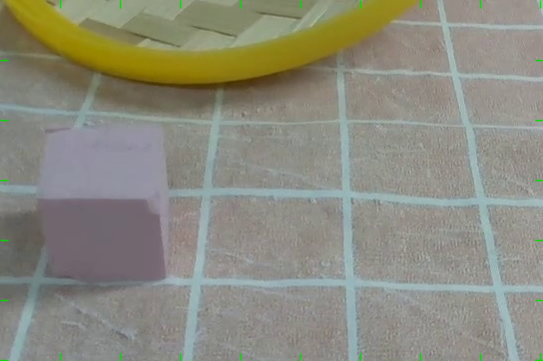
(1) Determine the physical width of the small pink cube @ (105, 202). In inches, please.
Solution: 1.4 inches
